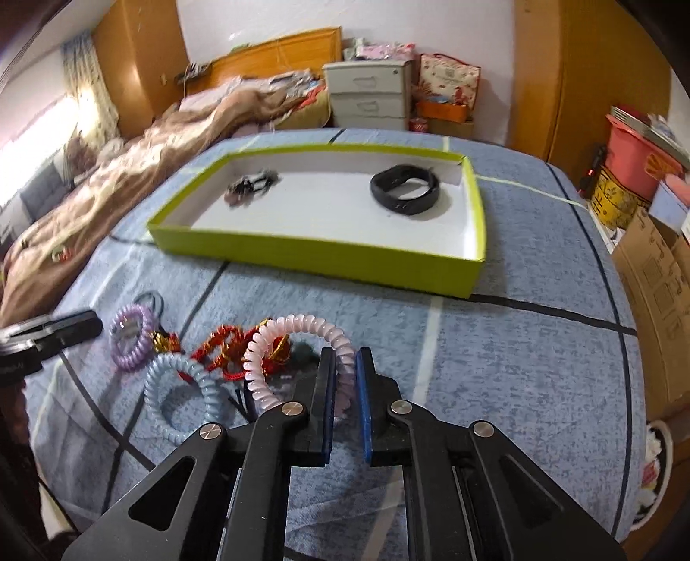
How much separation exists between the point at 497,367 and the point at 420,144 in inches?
11.38

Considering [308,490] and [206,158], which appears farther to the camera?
[206,158]

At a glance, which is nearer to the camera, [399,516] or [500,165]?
[399,516]

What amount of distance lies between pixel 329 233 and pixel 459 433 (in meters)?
0.165

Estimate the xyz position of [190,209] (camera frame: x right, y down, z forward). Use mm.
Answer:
(-166, -88, 246)

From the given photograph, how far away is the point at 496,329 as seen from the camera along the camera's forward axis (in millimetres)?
135

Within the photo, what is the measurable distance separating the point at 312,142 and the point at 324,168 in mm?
109

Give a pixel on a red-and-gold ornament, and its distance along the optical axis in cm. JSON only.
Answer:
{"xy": [224, 349], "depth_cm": 13.0}

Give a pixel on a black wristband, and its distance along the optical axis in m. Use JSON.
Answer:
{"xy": [405, 190], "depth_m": 0.229}

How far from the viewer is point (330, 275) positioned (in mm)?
170

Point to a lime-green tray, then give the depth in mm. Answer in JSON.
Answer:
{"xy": [319, 254], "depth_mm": 157}

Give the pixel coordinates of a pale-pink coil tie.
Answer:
(293,341)

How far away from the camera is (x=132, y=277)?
20.2 cm

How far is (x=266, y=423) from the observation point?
70 millimetres

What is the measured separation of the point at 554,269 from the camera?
6.08 inches

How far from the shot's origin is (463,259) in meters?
0.128

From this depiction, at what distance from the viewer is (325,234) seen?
200 millimetres

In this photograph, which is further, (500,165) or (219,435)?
(500,165)

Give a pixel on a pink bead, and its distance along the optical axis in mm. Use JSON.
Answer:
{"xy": [252, 186], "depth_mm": 251}

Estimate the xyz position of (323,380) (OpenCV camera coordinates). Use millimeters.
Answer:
(-7, 33, 92)

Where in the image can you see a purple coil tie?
[129, 341]

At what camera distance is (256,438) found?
63mm

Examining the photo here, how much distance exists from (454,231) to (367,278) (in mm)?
84
